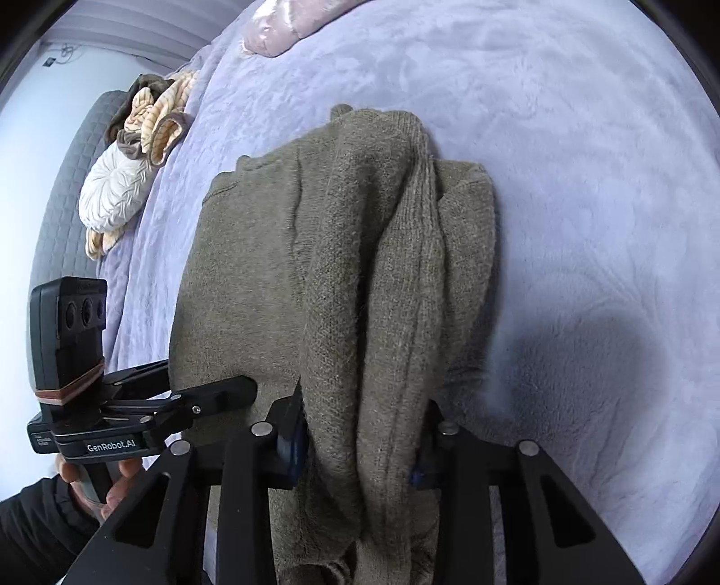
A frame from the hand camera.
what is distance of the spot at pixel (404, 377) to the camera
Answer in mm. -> 76 mm.
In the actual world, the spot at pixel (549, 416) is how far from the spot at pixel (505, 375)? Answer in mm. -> 24 mm.
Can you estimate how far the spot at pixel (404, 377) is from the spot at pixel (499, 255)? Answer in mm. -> 57 mm.
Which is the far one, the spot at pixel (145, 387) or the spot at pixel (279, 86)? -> The spot at pixel (279, 86).
